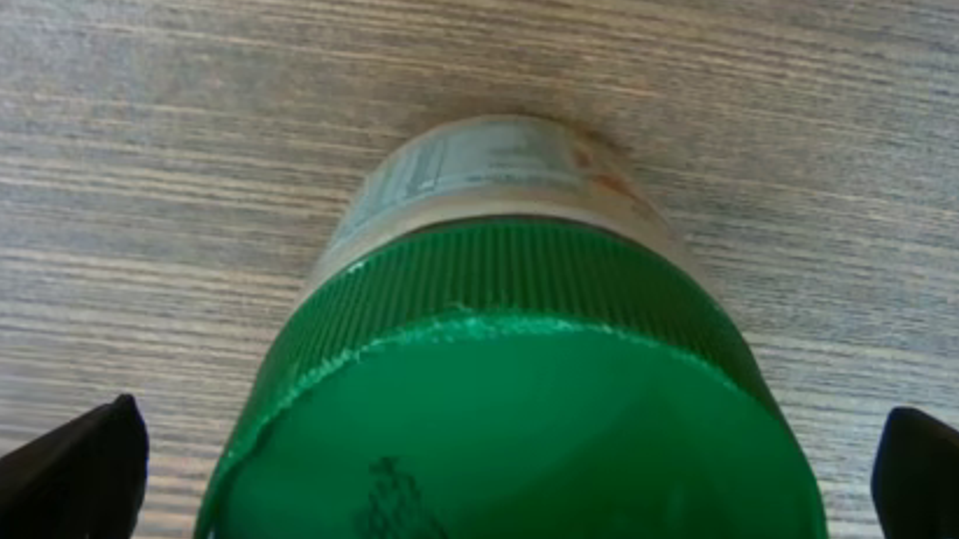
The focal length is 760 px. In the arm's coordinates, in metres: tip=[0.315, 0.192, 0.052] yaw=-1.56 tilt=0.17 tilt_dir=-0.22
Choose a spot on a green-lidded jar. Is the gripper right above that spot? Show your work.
Green-lidded jar: pixel (509, 428)
Where the gripper would land: (508, 444)
Error right in the image ~ -0.001 m
Error up in the image ~ 0.017 m
Image right, in the arm's axes = (cos(yaw), sin(yaw)) = (cos(-1.56), sin(-1.56)) = (0.011, -1.000)
Image up, in the arm's axes = (-sin(yaw), cos(yaw)) = (1.000, 0.011)
Move = error right * image right + error up * image up = -0.001 * (0.011, -1.000) + 0.017 * (1.000, 0.011) = (0.017, 0.001) m
New position = tip + move = (0.315, 0.192) + (0.017, 0.001) = (0.332, 0.193) m
Distance to move = sqrt(0.017**2 + 0.001**2) = 0.017 m
Lined up (within 0.02 m)? 0.017 < 0.02, so yes
